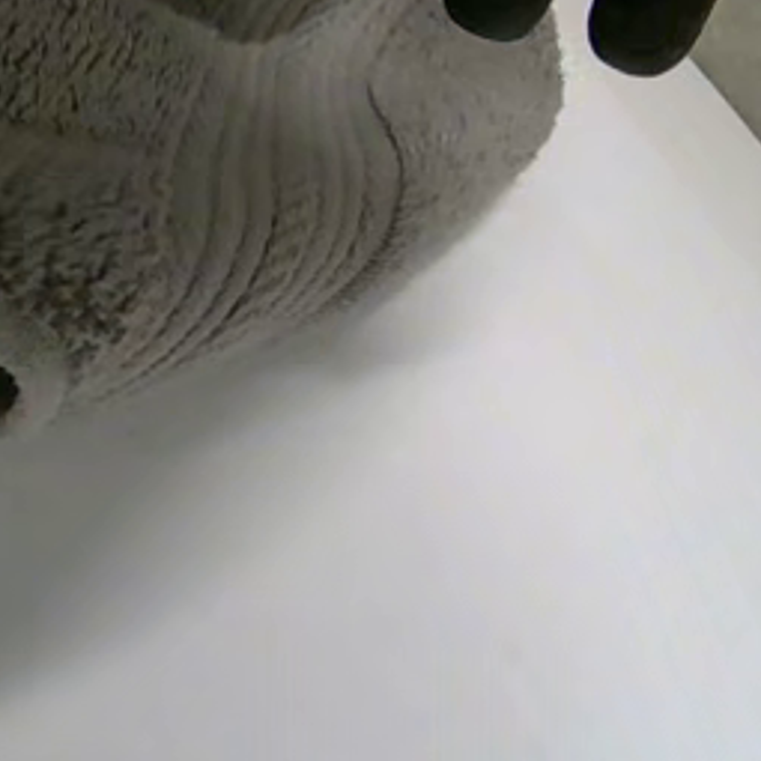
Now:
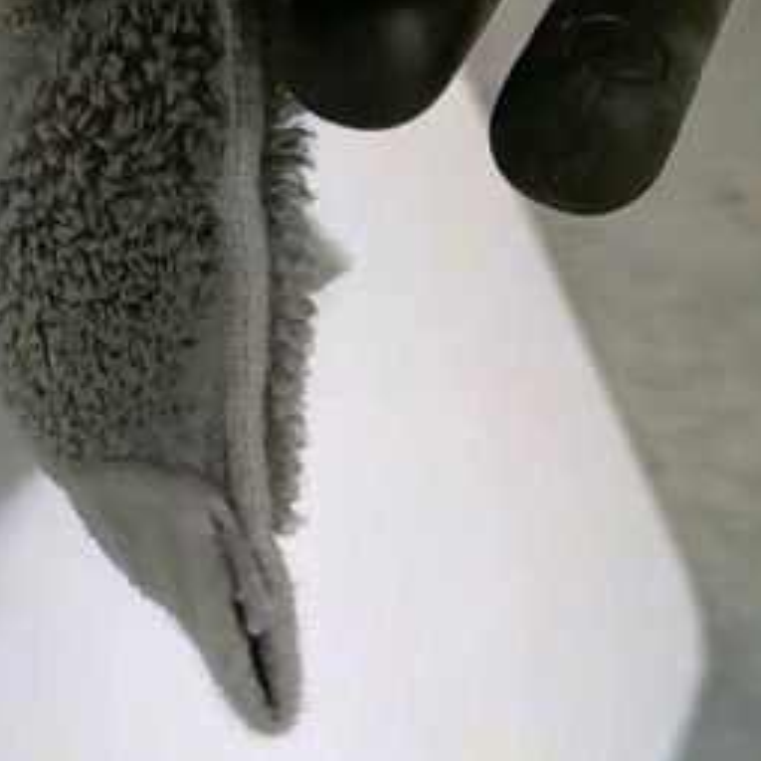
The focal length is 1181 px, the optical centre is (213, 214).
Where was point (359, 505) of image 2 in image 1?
out of view
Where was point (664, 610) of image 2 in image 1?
out of view
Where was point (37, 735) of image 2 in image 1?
out of view
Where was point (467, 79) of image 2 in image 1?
out of view
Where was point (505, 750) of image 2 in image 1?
out of view
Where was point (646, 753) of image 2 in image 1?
out of view
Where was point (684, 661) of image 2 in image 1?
out of view
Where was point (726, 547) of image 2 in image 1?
out of view
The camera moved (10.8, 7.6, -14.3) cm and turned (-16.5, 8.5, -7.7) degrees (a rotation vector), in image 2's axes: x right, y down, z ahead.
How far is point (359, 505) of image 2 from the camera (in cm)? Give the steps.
Match in image 1: out of view, so can't triangulate
Estimated depth ~ 45.1 cm
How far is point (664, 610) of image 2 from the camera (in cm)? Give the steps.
Match in image 1: out of view, so can't triangulate
Estimated depth ~ 65.0 cm
